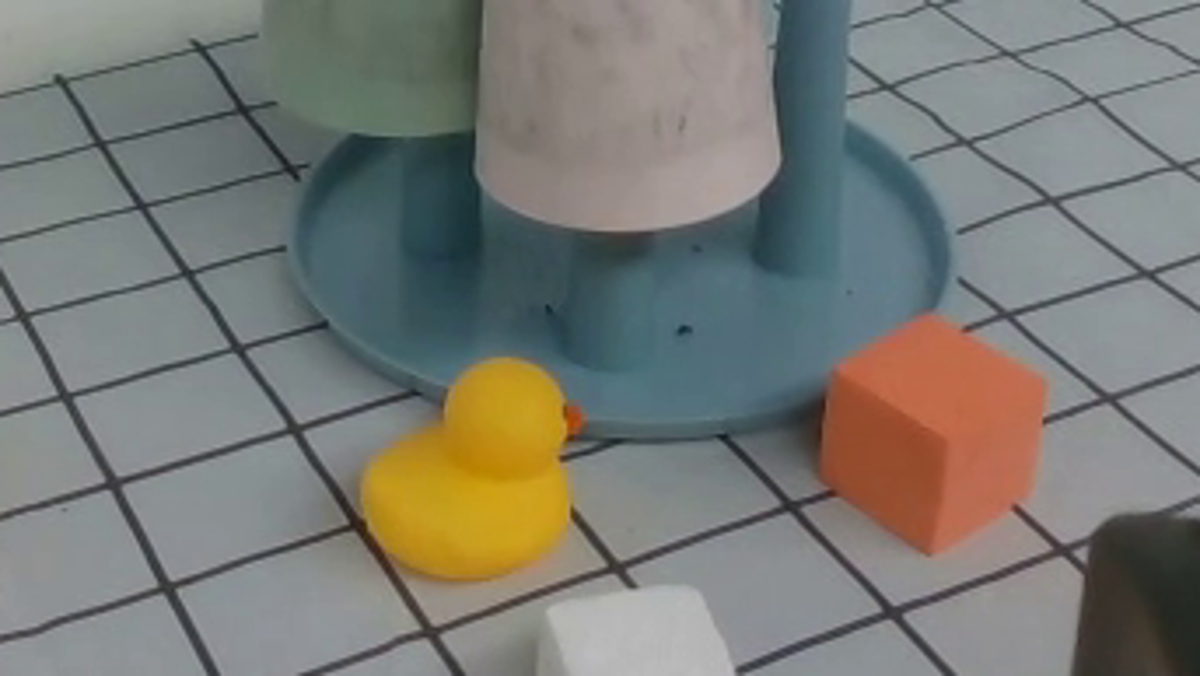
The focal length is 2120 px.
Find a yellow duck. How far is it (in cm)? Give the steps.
Location: (463, 499)
Edge pixels: (402, 563), (568, 402)
Size in the image = √((568 − 402)² + (563 − 402)²) = 231 px
True size ≈ 5.4 cm
Distance from the camera = focal length × true size / size in the image = 2120 × 5.4 / 231 = 49.6 cm
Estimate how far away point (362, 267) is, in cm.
61.3
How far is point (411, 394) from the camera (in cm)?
56.4
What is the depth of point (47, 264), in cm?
62.1
